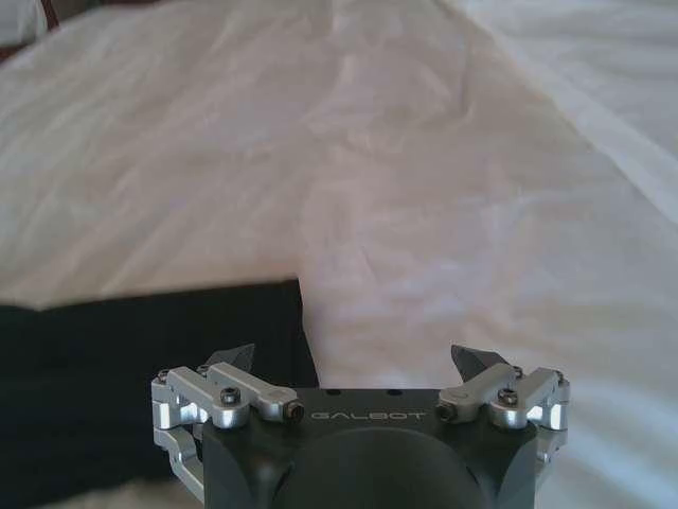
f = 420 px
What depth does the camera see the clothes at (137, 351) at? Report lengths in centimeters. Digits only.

31.0

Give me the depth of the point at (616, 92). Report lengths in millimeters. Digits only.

409

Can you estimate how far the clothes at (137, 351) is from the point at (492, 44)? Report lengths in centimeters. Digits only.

73.6

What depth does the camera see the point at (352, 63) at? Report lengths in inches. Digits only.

27.5

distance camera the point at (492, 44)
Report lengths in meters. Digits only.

0.718

